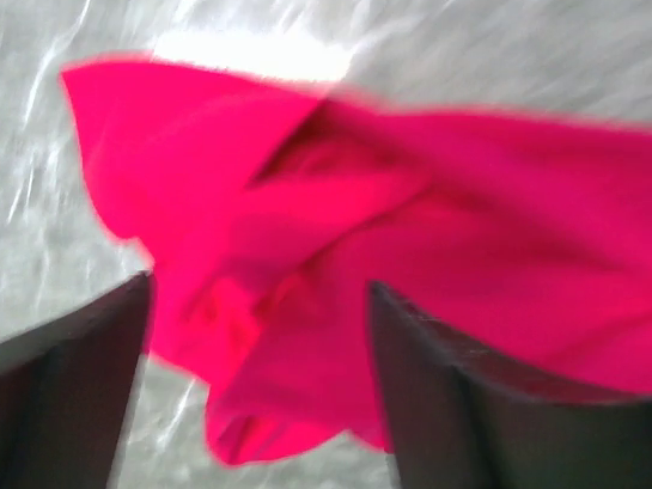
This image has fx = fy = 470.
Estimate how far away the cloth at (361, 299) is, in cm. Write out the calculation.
Actual size ≈ 14.2 cm
Edges: (361, 103), (361, 440)
Size in pixels = 440 − 103 = 337 px
Depth = focal length × actual size ÷ size in pixels = 470 × 14.2 ÷ 337 = 19.8 cm
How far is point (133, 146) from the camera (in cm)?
20.5
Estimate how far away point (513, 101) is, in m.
0.204
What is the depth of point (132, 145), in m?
0.205
